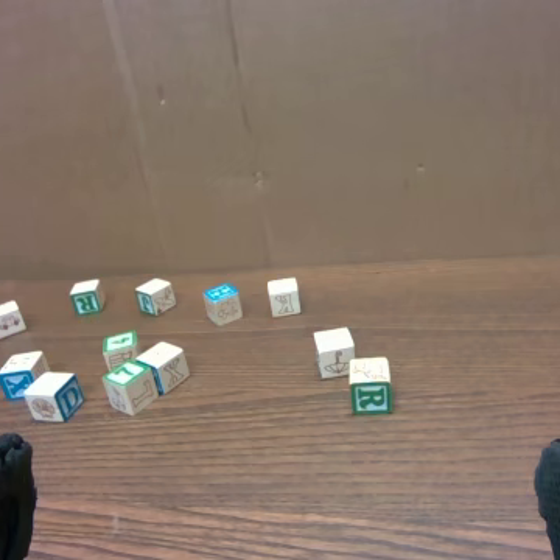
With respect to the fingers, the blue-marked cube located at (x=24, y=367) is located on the left.
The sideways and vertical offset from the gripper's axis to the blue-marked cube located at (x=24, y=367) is 0.25m to the left and 0.19m down.
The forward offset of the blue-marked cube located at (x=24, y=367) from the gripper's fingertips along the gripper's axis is 0.31m.
